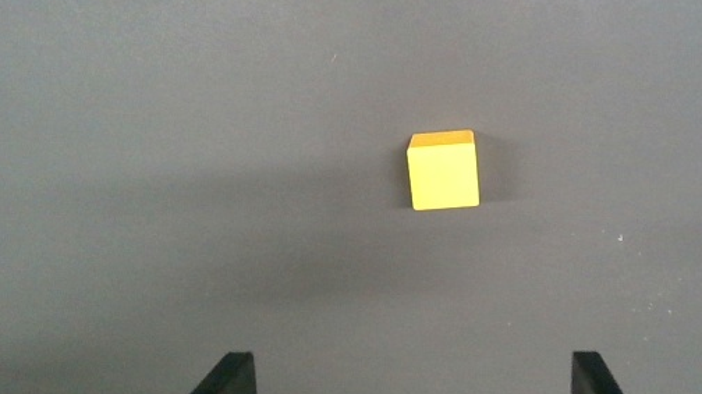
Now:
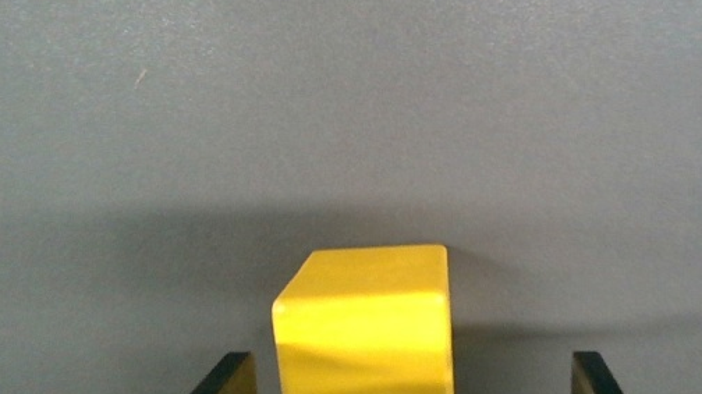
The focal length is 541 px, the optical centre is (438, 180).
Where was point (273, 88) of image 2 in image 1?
[394, 59]
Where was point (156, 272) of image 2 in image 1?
[341, 144]
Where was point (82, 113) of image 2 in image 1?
[309, 72]
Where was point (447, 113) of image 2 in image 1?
[472, 69]
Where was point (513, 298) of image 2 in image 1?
[503, 154]
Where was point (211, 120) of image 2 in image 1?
[366, 74]
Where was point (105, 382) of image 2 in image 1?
[317, 195]
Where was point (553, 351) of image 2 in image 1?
[522, 178]
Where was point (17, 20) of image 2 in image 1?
[281, 31]
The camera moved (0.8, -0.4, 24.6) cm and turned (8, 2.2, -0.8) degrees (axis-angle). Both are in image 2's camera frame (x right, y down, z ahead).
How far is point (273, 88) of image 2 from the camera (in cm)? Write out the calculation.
Same point in image 1: (394, 59)
Lens distortion: small
With the camera's turn undone = (394, 59) rotated by (-8, -2.2, 0.8) degrees = (375, 135)
Parallax in x = 375 - 273 = 102 px
Pixels from centre = 375 - 438 = -63 px
Depth = (focal length * move right - pixels from centre * move ahead) / parallax = (541 * 0.8 - (-63) * 24.6) / 102 = (432.8 - (-1549.8)) / 102 = 1982.6 / 102 = 19.4 cm
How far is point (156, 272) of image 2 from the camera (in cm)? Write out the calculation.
Same point in image 1: (341, 144)
Lens distortion: small
With the camera's turn undone = (341, 144) rotated by (-8, -2.2, 0.8) degrees = (319, 218)
Parallax in x = 319 - 156 = 163 px
Pixels from centre = 319 - 438 = -119 px
Depth = (focal length * move right - pixels from centre * move ahead) / parallax = (541 * 0.8 - (-119) * 24.6) / 163 = (432.8 - (-2927.4)) / 163 = 3360.2 / 163 = 20.6 cm
